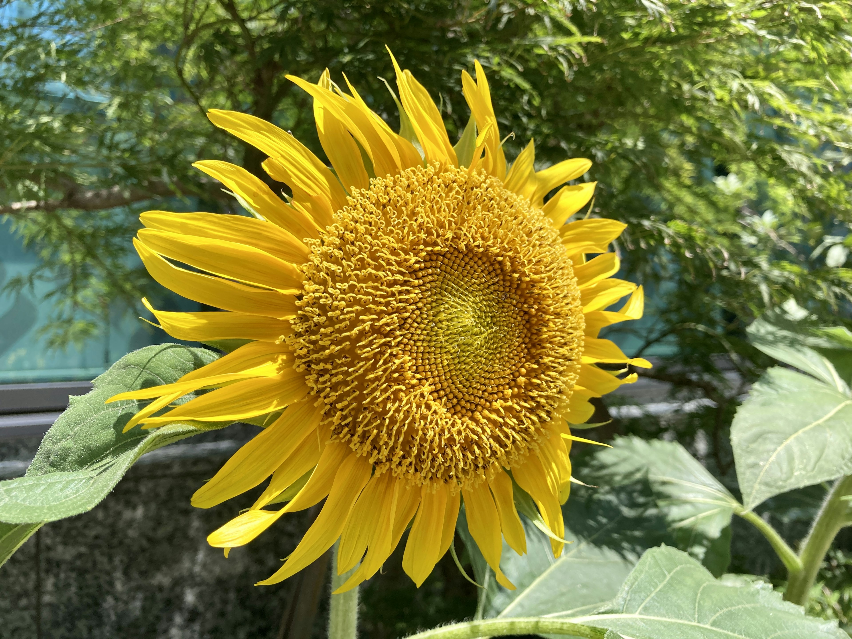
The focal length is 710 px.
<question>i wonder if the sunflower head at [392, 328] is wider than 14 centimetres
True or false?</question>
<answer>True</answer>
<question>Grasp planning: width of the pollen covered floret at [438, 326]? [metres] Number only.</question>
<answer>0.127</answer>
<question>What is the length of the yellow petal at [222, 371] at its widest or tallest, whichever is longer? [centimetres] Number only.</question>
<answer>7.1</answer>
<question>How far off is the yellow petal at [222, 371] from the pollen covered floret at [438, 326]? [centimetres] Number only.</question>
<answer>8.7</answer>
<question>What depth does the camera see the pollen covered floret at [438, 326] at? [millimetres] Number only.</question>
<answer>291</answer>
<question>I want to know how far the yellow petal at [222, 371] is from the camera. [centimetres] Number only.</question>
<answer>26.3</answer>
